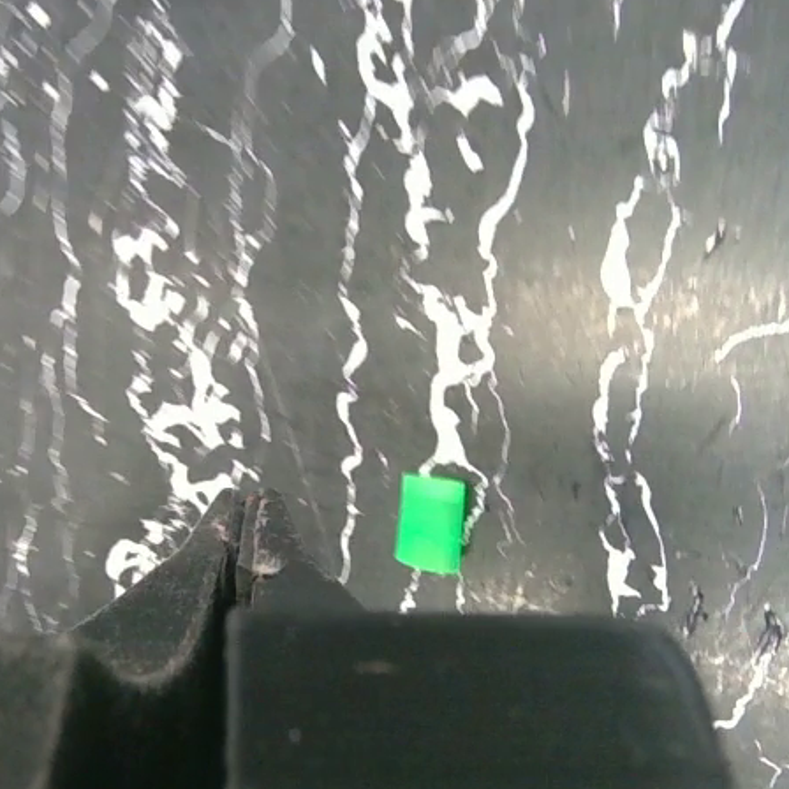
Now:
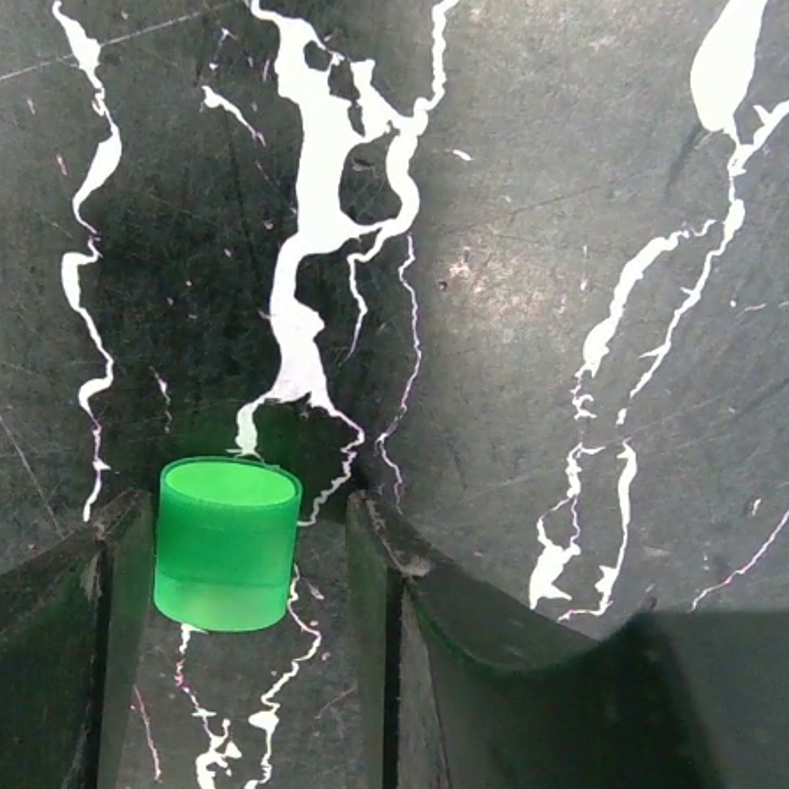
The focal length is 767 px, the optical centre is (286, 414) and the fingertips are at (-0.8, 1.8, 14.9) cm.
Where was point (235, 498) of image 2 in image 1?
[431, 492]
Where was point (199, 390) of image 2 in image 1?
[402, 461]
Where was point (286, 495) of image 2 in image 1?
[455, 492]
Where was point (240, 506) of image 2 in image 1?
[433, 496]
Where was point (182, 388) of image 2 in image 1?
[393, 461]
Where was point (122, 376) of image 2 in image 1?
[365, 456]
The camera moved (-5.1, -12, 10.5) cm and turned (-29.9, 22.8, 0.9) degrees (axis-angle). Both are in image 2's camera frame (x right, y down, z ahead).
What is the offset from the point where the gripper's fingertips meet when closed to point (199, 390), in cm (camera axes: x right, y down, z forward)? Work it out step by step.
Same point in image 1: (402, 461)
Lens distortion: small
Without the rotation = (402, 461) rotated by (29.9, -22.8, -0.9) degrees = (77, 24)
Parallax in y = 24 - 390 = -366 px
Pixels from centre = 24 - 414 = -390 px
Depth = (focal length × move down - pixels from centre × move ahead) / parallax = (767 × (-12) - (-390) × 10.5) / (-366) = (-9204 - (-4095)) / (-366) = -5109 / (-366) = 14.0 cm
Right of the camera = (x - centre x) × depth / focal length = (199 - 286) × 14.0 / 767 = -1.6 cm
Down from the camera = (y - centre y) × depth / focal length = (390 - 414) × 14.0 / 767 = -0.4 cm
Offset = (right, down, depth) - fingertips = (-1.6, -0.4, 14.0) - (-0.8, 1.8, 14.9) = (-0.8, -2.2, -0.9) cm
Between the fingers? no
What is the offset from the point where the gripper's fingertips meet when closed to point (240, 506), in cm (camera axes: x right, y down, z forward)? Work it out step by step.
Same point in image 1: (433, 496)
Lens distortion: small
Without the rotation = (433, 496) rotated by (29.9, -22.8, -0.9) degrees = (113, 69)
Parallax in y = 69 - 506 = -437 px
Pixels from centre = 69 - 414 = -345 px
Depth = (focal length × move down - pixels from centre × move ahead) / parallax = (767 × (-12) - (-345) × 10.5) / (-437) = (-9204 - (-3622.5)) / (-437) = -5581.5 / (-437) = 12.8 cm
Right of the camera = (x - centre x) × depth / focal length = (240 - 286) × 12.8 / 767 = -0.8 cm
Down from the camera = (y - centre y) × depth / focal length = (506 - 414) × 12.8 / 767 = 1.5 cm
Offset = (right, down, depth) - fingertips = (-0.8, 1.5, 12.8) - (-0.8, 1.8, 14.9) = (0.0, -0.3, -2.1) cm
Between the fingers? maybe
